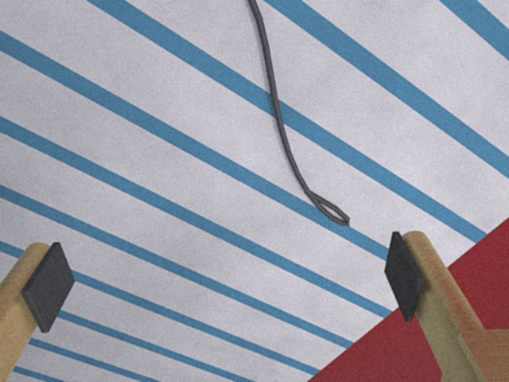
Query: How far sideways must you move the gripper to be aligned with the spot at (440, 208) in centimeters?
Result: right 16.3cm
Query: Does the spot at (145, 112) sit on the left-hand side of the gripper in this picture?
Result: yes
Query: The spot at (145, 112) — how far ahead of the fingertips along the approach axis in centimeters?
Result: 15.5cm
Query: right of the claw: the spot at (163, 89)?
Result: no
